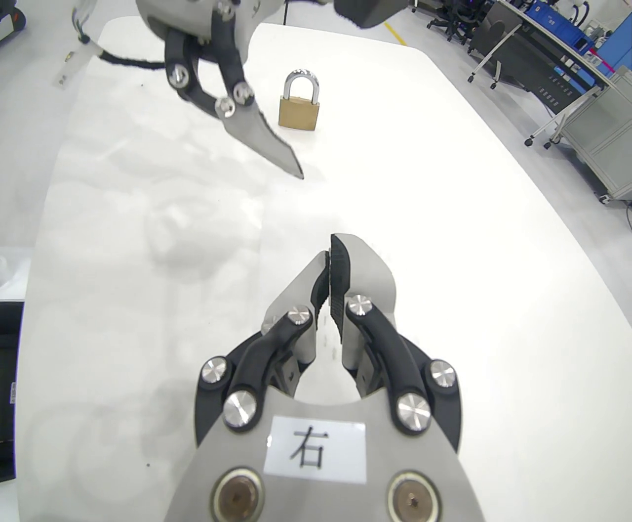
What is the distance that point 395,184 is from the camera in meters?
0.272

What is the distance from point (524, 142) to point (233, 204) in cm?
291.1

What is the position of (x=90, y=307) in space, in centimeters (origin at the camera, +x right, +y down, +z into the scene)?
(-15.9, 4.1, 15.2)

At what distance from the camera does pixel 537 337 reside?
0.215 meters

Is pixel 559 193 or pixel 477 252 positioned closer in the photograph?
pixel 477 252

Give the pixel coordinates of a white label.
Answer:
(316, 449)

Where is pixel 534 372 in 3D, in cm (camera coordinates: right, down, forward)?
(19.3, 11.1, 19.7)

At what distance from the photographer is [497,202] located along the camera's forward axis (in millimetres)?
301

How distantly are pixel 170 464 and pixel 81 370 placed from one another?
0.081 metres

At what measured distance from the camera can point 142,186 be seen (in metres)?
0.205

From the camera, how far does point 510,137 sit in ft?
6.788

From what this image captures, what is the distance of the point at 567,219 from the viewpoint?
1657mm

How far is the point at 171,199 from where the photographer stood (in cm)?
20.4

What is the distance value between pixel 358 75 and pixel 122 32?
14.89 inches

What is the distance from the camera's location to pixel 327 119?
12.00 inches

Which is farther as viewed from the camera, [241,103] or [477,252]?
[477,252]

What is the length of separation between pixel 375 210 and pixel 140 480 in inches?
10.54

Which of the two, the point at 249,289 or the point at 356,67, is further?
the point at 356,67

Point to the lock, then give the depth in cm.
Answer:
(297,111), 26.6 cm
